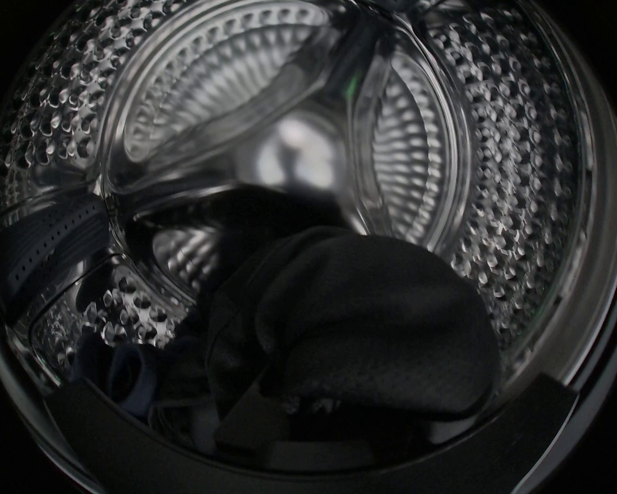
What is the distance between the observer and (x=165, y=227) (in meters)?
0.16

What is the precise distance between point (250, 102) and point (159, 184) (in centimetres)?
12.2

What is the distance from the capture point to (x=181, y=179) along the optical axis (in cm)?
13.3

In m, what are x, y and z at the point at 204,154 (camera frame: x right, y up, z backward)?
(-0.091, 0.082, -0.122)

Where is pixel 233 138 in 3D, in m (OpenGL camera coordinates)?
(-0.062, 0.091, -0.117)

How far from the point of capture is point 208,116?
0.11m

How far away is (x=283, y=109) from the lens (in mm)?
111

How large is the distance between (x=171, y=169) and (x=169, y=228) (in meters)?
0.07

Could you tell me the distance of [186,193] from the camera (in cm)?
13.9

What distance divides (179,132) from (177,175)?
0.04 metres

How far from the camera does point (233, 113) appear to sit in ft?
0.35

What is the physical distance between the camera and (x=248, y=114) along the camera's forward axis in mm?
110

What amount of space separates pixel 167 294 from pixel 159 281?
0.02 m

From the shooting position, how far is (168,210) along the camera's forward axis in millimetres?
145

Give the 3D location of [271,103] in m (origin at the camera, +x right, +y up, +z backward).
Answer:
(-0.029, 0.116, -0.107)

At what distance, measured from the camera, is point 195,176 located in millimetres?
134
